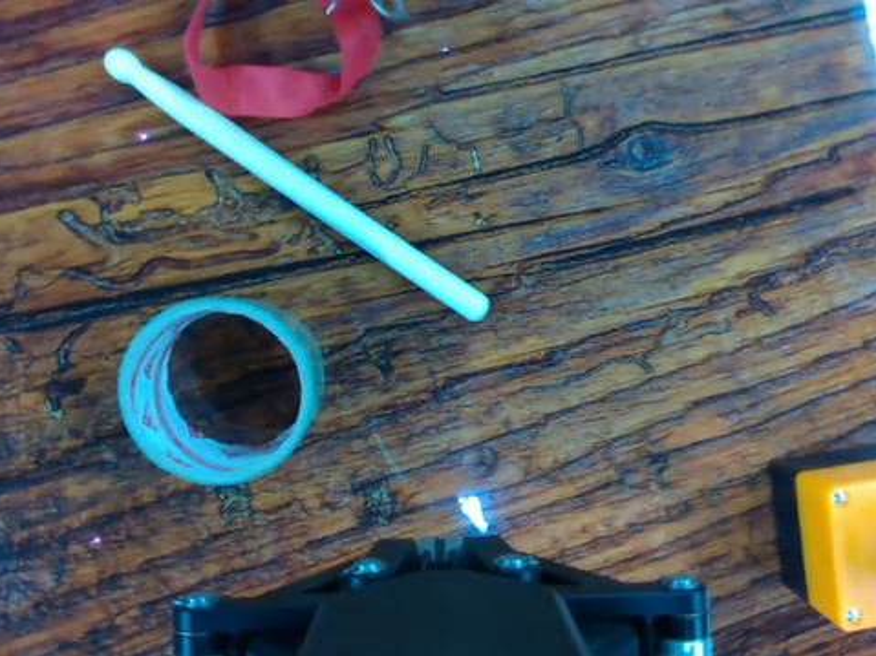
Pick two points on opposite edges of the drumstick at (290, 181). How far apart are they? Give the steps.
True size ≈ 23.1 cm
Edges: (107, 55), (485, 315)
Apparent size = √((485 - 107)² + (315 - 55)²) = 459 px
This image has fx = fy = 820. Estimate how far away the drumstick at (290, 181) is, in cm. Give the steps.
Distance = focal length × true size / apparent size = 820 × 23.1 / 459 = 41.3 cm
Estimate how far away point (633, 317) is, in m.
0.448
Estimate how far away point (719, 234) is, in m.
0.448
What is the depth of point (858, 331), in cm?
45.6
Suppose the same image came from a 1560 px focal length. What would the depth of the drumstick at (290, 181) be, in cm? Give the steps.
Distance = focal length × true size / apparent size = 1560 × 23.1 / 459 = 78.5 cm
